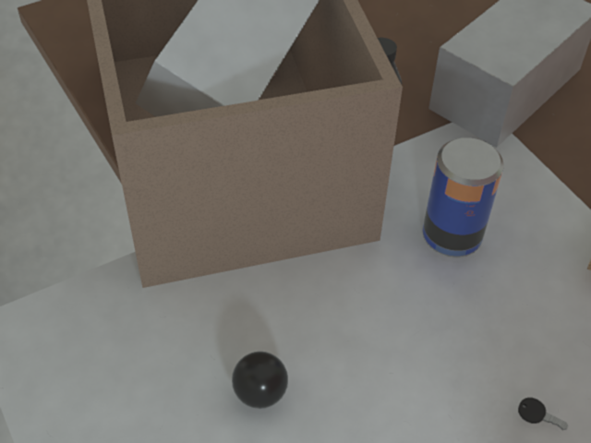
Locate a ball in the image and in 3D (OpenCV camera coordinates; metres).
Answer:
(259, 379), at (-0.032, 0.142, 0.779)

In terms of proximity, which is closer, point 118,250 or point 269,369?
point 269,369

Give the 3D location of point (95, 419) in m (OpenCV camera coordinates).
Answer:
(-0.185, 0.184, 0.805)

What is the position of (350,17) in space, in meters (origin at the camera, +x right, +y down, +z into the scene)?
(0.054, -0.200, 0.850)

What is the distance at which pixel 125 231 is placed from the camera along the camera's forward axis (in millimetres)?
1917

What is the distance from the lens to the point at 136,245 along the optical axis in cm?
84.9

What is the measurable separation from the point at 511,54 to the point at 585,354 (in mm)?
358

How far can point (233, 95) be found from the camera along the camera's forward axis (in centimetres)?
79.1

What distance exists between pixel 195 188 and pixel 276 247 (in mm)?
137

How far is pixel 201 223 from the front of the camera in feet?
2.788

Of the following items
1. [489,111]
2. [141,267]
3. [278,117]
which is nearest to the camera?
[278,117]

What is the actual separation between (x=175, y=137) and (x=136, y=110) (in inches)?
13.26

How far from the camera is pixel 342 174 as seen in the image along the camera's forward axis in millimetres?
849

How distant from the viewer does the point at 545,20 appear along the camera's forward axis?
104.8 centimetres

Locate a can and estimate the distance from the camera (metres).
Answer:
(462,197), 0.858 metres

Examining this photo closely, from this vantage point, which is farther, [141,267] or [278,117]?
[141,267]

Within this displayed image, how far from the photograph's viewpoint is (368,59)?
817 millimetres

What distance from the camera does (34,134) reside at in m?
2.108

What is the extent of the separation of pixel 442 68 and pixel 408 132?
0.285ft
